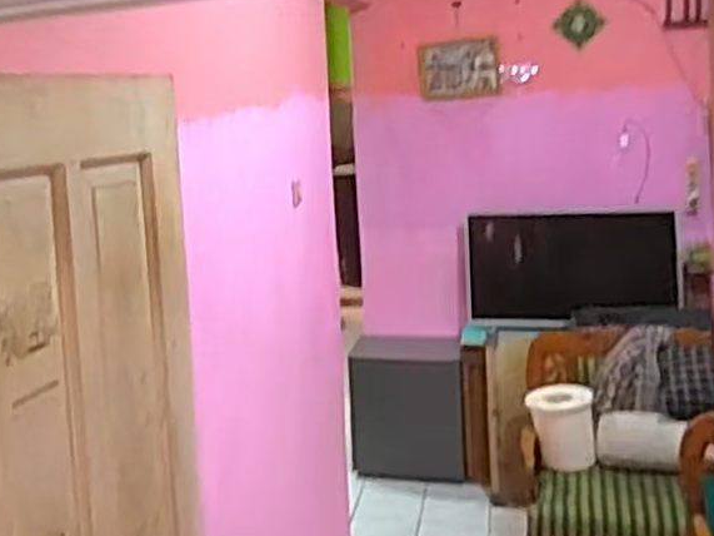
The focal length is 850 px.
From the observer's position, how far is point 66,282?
1155mm

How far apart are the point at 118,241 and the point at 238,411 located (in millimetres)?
1413

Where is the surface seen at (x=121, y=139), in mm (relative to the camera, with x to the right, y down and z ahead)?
(-361, -195, 1258)

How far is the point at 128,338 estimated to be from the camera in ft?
4.280

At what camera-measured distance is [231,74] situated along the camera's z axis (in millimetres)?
2371

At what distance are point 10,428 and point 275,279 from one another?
5.707 ft

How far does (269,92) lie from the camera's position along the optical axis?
8.573 feet

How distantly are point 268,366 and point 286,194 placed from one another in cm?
55.3

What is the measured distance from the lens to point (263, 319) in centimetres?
271.5

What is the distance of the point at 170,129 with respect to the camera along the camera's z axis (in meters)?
1.356

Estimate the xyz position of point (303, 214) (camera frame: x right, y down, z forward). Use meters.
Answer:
(-0.190, -0.185, 2.920)

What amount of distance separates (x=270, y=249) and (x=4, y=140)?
1730mm

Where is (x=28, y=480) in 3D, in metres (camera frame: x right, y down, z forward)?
(-0.430, 0.275, 1.104)

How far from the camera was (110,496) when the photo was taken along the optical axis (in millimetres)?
1290

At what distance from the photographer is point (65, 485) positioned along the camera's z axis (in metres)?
1.177

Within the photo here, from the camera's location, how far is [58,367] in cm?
114.6

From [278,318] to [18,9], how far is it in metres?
2.365
